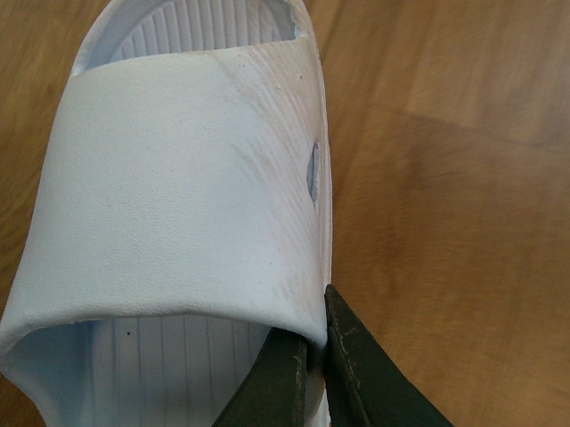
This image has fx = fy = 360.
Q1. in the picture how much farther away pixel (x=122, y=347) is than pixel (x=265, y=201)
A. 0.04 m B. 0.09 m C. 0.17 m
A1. A

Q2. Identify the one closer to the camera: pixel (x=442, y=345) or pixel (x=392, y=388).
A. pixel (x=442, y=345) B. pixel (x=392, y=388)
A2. B

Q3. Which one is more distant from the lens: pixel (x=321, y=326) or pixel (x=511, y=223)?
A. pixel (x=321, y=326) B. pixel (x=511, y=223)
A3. B

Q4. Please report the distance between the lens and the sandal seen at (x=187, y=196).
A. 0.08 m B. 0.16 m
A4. A

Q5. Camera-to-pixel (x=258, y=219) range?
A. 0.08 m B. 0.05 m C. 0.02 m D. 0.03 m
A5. A

